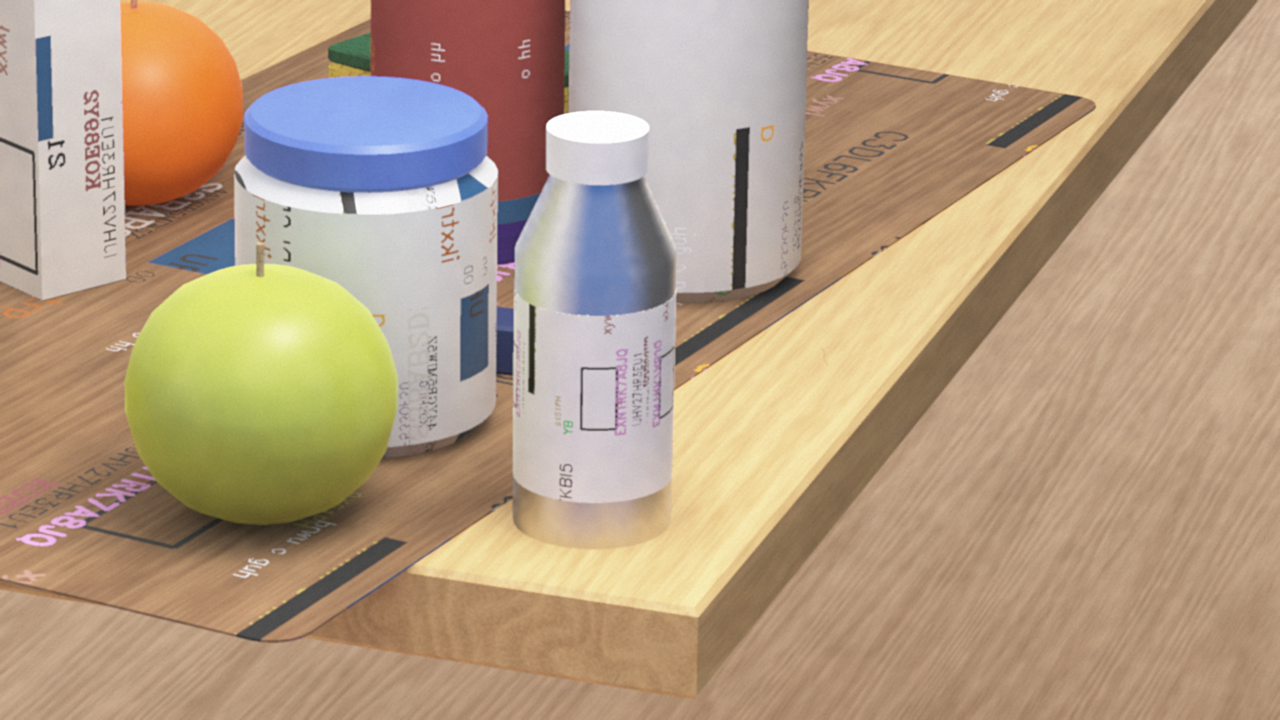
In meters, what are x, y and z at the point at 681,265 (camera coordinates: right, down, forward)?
(0.014, -0.032, 1.627)

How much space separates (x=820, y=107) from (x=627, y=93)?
0.25m

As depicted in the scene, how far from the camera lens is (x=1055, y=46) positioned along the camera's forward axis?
1.93 meters

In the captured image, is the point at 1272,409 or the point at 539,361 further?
the point at 1272,409

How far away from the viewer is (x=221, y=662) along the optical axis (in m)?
3.12

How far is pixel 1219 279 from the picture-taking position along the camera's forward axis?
3.86 metres

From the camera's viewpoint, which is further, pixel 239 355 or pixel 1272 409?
pixel 1272 409

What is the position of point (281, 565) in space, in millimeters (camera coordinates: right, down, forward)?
(-106, 61, 1419)

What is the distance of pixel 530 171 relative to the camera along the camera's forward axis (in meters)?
1.67

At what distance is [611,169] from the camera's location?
1.41m

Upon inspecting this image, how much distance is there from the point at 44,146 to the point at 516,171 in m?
0.17

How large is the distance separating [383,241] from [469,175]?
3.8 centimetres

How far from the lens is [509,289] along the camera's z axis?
1648 millimetres

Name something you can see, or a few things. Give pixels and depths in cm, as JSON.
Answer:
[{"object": "jar", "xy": [386, 229], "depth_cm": 146.8}]

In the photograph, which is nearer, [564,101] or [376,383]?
[376,383]

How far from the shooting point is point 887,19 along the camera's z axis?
1.96m

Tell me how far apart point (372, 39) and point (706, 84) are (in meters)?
0.13

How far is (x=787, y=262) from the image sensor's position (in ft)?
5.41
